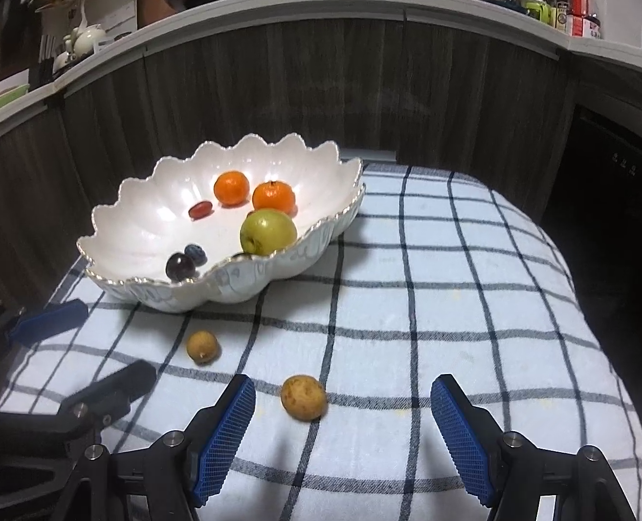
<question>distance from camera to the white scalloped bowl @ (123,219)? [millimetres]</question>
<answer>291</answer>
<question>Which is nearer in depth, the green apple @ (268,231) or the spot at pixel (431,218)?</question>
<answer>green apple @ (268,231)</answer>
<question>Estimate how far from the lens the checked cloth @ (436,302) is. [millimetres]</question>
<answer>226</answer>
<question>What's the depth to the spot at pixel (286,93)? [millimetres]</question>
<answer>584</answer>
<question>Determine whether the spot at pixel (211,122) or the spot at pixel (395,90) is closer to the camera.</question>
<answer>spot at pixel (395,90)</answer>
